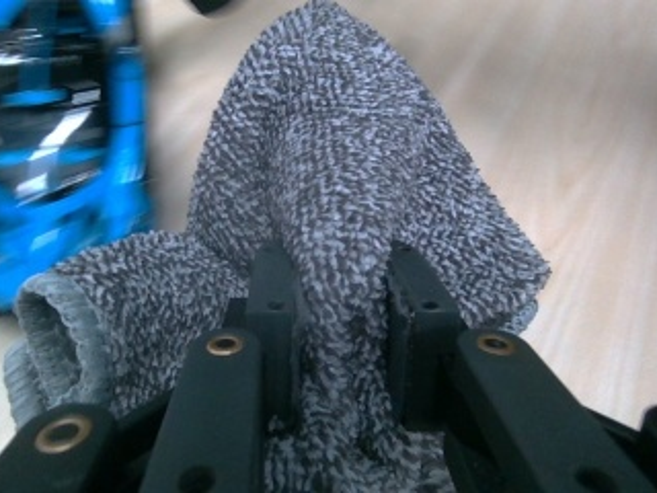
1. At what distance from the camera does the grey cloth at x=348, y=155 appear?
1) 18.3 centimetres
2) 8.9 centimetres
2) 8.9 centimetres
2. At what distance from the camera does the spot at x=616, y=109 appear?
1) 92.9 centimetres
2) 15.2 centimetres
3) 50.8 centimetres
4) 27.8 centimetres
4) 27.8 centimetres
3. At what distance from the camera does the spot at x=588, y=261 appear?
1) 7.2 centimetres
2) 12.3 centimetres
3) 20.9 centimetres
3) 20.9 centimetres
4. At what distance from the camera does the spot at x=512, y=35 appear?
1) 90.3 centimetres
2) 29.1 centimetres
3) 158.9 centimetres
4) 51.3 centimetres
2) 29.1 centimetres
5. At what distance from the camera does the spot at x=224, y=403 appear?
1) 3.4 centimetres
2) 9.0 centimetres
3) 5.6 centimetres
3) 5.6 centimetres
